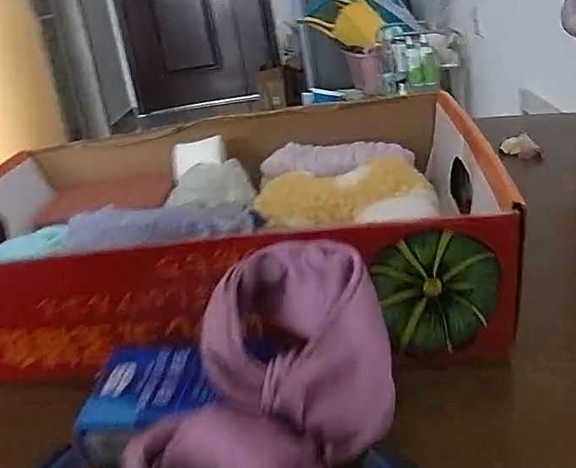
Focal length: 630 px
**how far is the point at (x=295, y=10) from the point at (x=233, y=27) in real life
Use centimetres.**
about 167.0 centimetres

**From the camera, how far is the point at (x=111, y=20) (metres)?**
about 4.408 metres

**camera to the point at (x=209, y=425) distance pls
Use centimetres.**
about 16.3 centimetres

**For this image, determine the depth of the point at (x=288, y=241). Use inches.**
about 9.3 inches

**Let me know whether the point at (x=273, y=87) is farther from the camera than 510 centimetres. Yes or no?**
no

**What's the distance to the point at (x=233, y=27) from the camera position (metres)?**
about 4.488 metres

